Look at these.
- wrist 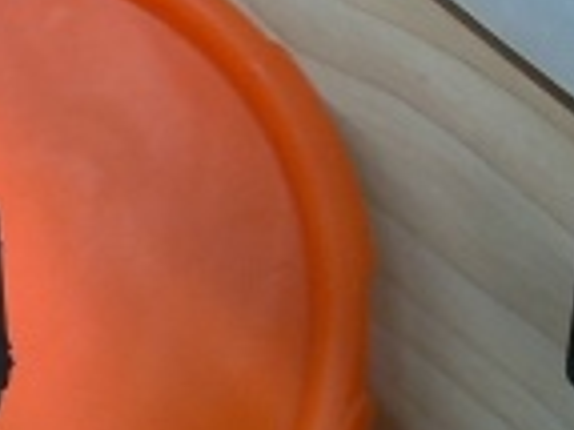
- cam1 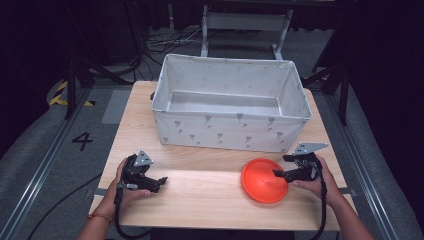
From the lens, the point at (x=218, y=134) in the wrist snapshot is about 13.5 centimetres away.
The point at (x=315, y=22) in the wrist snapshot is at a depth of 16.4 centimetres.
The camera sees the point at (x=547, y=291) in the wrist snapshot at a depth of 14.2 centimetres.
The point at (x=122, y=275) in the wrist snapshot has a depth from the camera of 12.7 centimetres.
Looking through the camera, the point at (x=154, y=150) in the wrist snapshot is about 13.6 centimetres away.
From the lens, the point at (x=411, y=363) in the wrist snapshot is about 13.7 centimetres away.
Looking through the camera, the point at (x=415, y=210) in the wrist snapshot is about 14.7 centimetres away.
